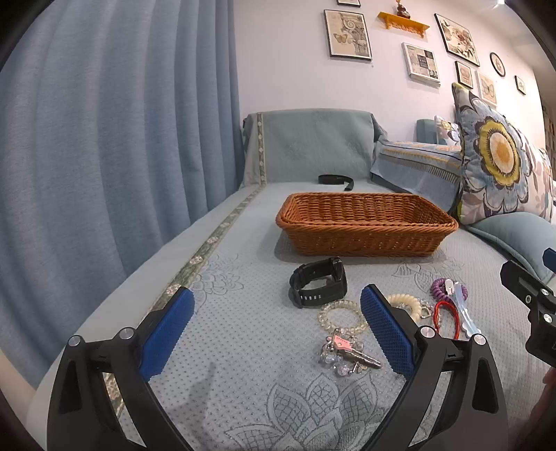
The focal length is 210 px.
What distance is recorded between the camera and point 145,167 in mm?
452

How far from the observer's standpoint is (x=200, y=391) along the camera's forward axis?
0.423 feet

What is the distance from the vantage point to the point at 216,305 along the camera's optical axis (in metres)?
0.237

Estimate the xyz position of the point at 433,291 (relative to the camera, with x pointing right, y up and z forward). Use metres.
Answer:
(0.191, -0.077, 0.203)

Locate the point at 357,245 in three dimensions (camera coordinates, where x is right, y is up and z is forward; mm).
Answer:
(117, -24, 299)

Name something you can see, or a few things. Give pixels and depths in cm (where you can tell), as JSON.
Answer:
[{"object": "clear bead bracelet", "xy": [342, 316]}, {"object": "black watch", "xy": [318, 286]}, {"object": "blue curtain", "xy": [104, 139], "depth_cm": 33.5}, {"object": "brown wicker basket", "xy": [365, 226], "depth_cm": 26.5}, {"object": "black strap", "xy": [335, 180]}, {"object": "cream coil tie", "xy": [403, 302]}]

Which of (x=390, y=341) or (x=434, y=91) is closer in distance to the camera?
(x=390, y=341)

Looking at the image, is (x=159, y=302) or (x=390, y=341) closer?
(x=390, y=341)

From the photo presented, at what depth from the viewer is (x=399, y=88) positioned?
1096 mm

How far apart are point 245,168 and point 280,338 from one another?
3.718 ft

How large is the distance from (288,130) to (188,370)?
124.1cm

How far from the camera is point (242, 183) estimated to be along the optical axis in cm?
120.7

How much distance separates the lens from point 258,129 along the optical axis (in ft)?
3.871

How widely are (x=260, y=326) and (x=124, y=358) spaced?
0.547 ft

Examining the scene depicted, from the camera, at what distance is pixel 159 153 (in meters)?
0.554

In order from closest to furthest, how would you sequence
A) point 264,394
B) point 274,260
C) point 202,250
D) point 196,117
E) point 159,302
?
1. point 264,394
2. point 159,302
3. point 274,260
4. point 202,250
5. point 196,117

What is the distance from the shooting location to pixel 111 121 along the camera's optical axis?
33.8 cm

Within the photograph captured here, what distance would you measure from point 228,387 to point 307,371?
6.6 centimetres
